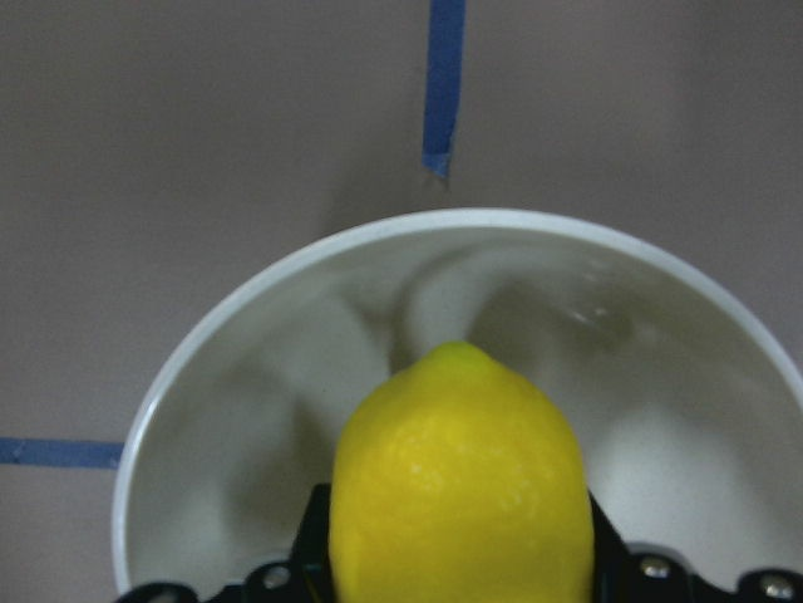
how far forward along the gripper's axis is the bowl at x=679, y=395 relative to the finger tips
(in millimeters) About 28 mm.
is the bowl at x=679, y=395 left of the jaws No.
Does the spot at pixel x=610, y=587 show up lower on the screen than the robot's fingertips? Yes.
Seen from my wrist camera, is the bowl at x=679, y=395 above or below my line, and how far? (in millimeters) Up by 26 mm.
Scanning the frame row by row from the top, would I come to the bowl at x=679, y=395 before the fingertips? Yes.
